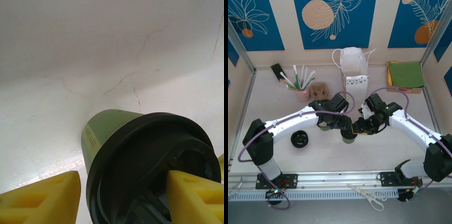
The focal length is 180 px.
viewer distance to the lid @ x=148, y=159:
88 mm
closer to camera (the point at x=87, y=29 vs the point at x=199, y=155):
the point at x=199, y=155
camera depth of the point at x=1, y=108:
173 mm
